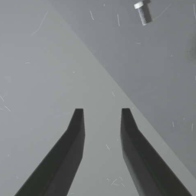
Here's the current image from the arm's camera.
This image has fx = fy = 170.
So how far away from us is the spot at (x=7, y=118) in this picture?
22.0 cm
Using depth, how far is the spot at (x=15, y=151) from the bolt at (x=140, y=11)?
24.0 cm
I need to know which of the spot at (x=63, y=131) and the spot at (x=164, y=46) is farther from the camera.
the spot at (x=63, y=131)
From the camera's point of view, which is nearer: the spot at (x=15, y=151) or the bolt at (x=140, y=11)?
the bolt at (x=140, y=11)
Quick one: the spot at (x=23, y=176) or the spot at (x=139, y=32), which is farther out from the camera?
the spot at (x=23, y=176)
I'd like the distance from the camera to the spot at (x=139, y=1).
14.9 cm
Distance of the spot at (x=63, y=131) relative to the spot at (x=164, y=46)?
16.0 cm
